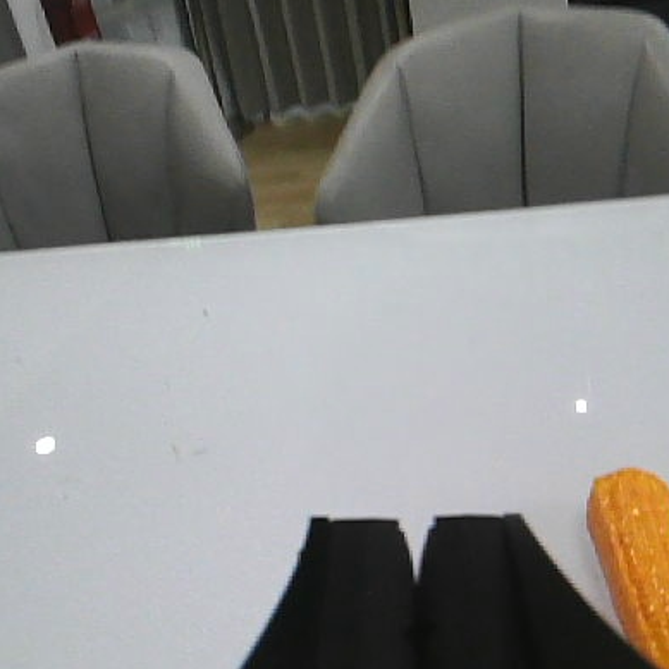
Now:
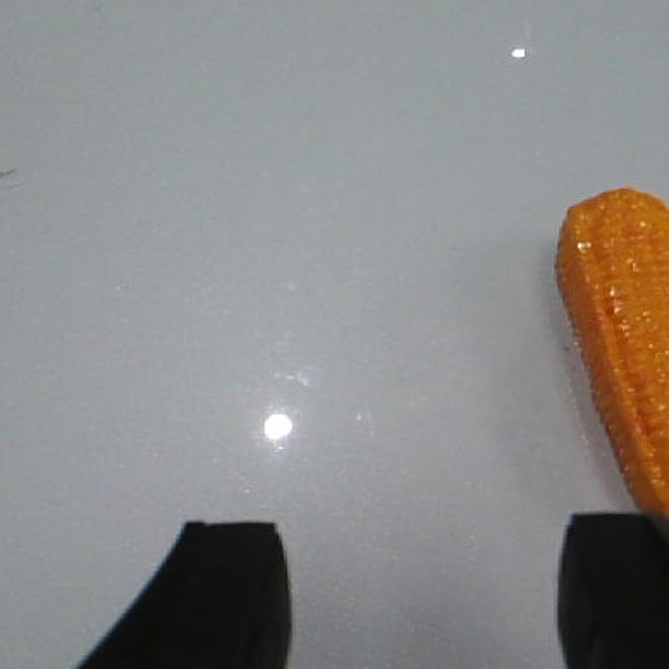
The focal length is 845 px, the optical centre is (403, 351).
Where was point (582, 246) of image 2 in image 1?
[603, 502]
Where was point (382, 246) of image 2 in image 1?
[463, 505]
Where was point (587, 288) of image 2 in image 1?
[606, 526]
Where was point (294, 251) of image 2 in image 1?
[400, 506]
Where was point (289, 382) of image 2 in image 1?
hidden
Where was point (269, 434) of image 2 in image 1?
hidden
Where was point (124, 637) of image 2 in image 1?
on the gripper
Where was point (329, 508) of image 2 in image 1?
out of view
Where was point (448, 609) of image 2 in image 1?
out of view
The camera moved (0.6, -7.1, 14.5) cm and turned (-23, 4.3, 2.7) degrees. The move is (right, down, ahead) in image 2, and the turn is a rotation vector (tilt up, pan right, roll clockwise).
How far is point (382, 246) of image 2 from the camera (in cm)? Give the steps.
In image 1: (463, 505)
Lens distortion: small
With the camera's turn undone = (463, 505) rotated by (23, -4.3, -2.7) degrees = (398, 159)
Disparity in y = 159 - 246 = -87 px
Pixels from centre = 159 - 351 = -192 px
Depth = (focal length * move down - pixels from centre * move ahead) / disparity = (845 * (-7.1) - (-192) * 14.5) / (-87) = (-5999.5 - (-2784)) / (-87) = -3215.5 / (-87) = 37.0 cm
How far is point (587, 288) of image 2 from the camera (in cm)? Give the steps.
In image 1: (606, 526)
Lens distortion: small
With the camera's turn undone = (606, 526) rotated by (23, -4.3, -2.7) degrees = (539, 174)
Disparity in y = 174 - 288 = -114 px
Pixels from centre = 174 - 351 = -177 px
Depth = (focal length * move down - pixels from centre * move ahead) / disparity = (845 * (-7.1) - (-177) * 14.5) / (-114) = (-5999.5 - (-2566.5)) / (-114) = -3433 / (-114) = 30.1 cm
